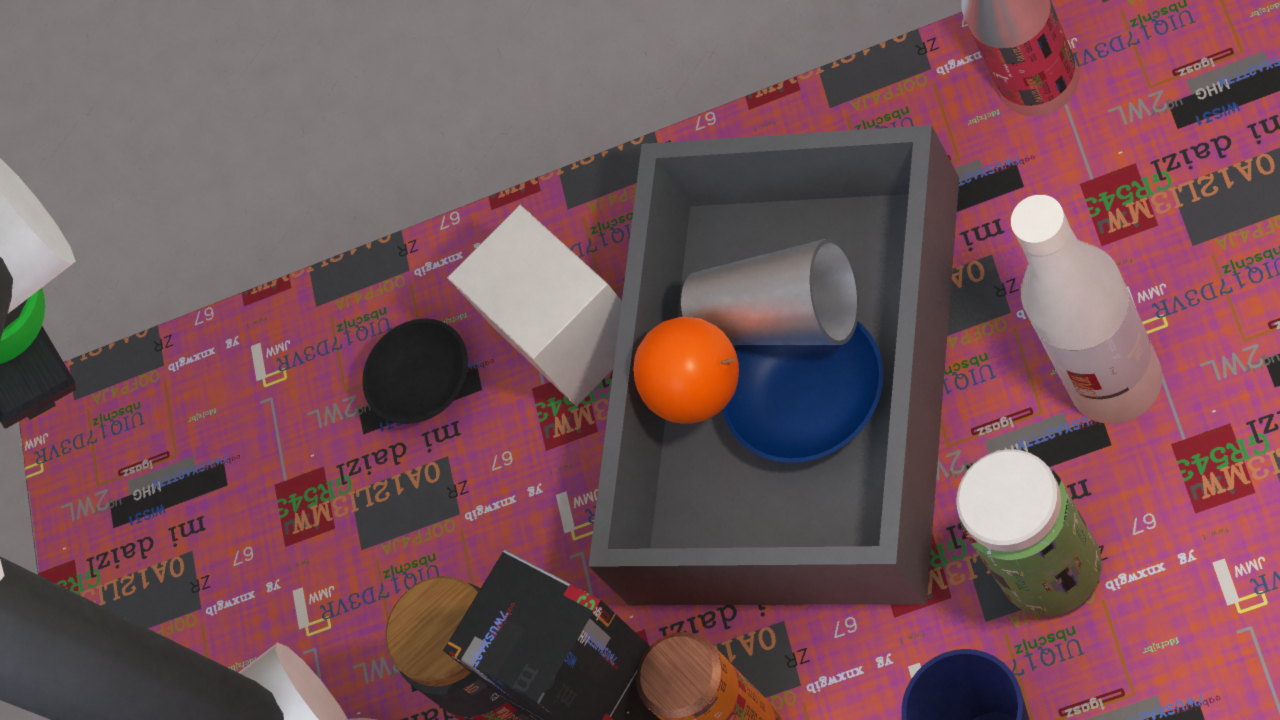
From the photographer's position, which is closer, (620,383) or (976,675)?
(976,675)

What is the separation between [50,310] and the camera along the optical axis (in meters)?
3.246

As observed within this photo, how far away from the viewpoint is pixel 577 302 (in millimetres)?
1838

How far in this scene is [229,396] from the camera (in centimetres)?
200.3

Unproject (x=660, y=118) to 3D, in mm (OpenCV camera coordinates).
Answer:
(22, -264, 3066)

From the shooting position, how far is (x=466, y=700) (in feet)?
5.718

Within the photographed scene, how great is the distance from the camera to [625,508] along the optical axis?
5.893ft

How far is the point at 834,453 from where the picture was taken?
1.819m

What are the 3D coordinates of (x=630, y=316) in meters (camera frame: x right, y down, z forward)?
(-0.006, -0.028, 1.828)

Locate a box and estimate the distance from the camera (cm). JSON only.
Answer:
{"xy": [544, 303], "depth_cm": 184.7}

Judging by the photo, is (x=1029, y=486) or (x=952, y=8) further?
(x=952, y=8)

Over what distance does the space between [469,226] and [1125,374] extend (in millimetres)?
515

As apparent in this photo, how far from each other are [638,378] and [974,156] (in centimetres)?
28.4

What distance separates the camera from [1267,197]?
1.792m

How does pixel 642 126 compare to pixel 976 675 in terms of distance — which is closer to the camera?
pixel 976 675

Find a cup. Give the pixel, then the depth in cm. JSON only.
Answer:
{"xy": [779, 297], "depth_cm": 177.9}

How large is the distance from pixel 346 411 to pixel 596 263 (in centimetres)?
20.4

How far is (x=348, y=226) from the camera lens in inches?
124.02

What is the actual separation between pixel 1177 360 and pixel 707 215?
34.7 centimetres
